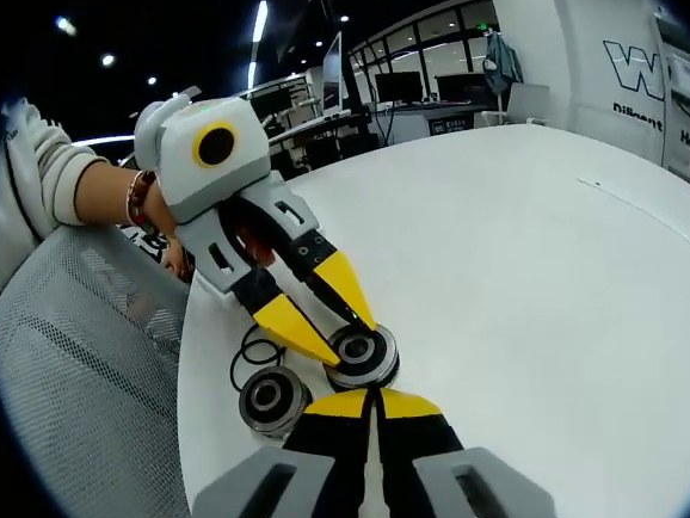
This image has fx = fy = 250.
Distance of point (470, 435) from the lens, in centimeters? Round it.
9cm
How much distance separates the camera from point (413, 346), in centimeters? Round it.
14cm
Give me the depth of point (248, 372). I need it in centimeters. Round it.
16cm
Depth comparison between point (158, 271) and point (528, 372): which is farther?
point (158, 271)
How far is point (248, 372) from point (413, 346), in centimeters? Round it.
11cm
